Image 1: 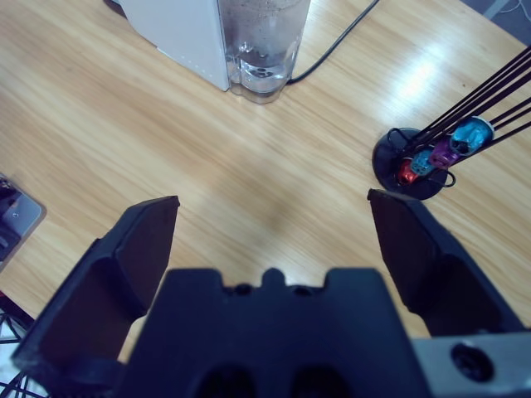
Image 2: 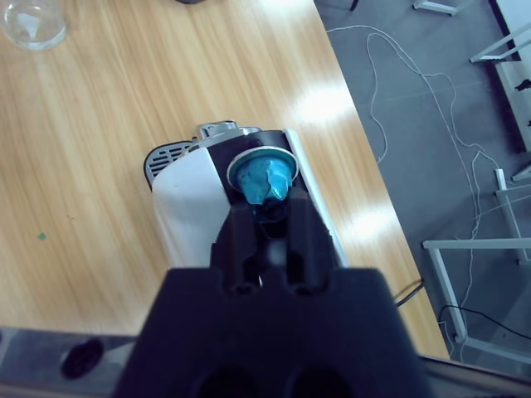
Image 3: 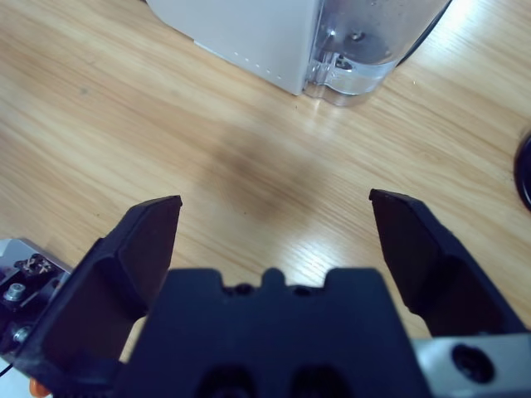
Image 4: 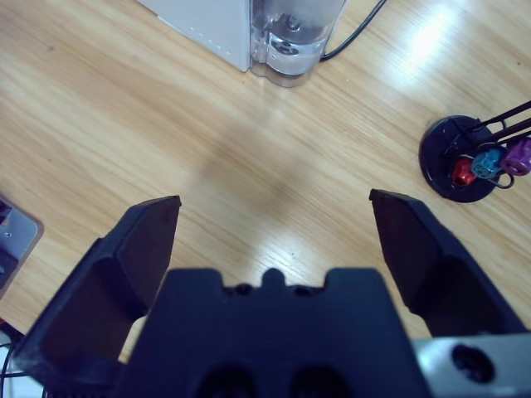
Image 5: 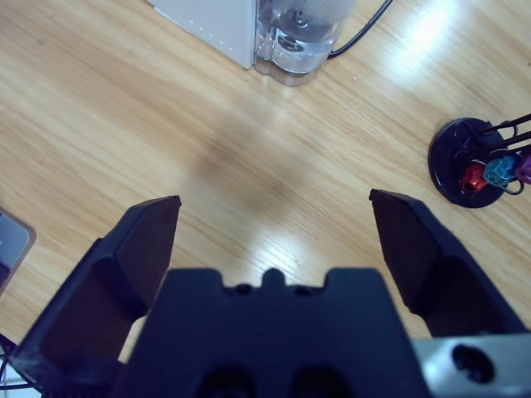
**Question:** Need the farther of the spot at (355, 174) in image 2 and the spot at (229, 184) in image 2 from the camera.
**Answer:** the spot at (355, 174) in image 2

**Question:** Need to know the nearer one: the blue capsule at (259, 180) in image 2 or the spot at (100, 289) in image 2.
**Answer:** the blue capsule at (259, 180) in image 2

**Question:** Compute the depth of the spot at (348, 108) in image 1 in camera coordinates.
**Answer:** approx. 37.5 cm

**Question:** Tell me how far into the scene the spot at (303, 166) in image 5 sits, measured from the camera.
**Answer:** approx. 28.2 cm

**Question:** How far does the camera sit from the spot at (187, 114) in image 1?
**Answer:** approx. 35.1 cm

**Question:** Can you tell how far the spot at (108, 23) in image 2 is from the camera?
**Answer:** approx. 31.4 cm

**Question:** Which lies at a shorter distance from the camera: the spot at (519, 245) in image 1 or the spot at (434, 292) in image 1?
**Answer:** the spot at (434, 292) in image 1

